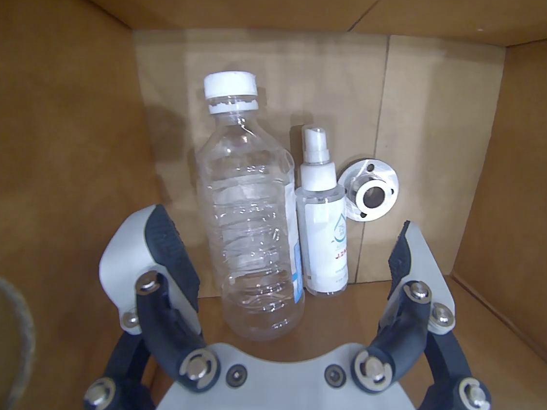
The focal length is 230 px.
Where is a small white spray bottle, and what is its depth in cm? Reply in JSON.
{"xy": [320, 196], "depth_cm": 17.4}
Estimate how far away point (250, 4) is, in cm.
12.2
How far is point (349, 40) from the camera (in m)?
0.167
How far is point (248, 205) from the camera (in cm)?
14.1
